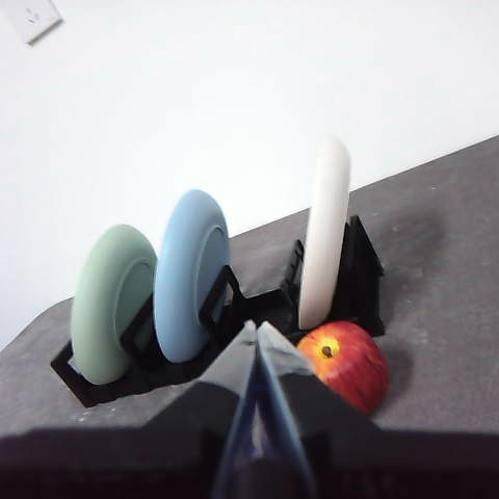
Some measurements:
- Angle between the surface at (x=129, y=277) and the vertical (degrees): 33
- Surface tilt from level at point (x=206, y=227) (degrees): 70
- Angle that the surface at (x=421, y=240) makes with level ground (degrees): 0
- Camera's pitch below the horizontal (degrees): 21
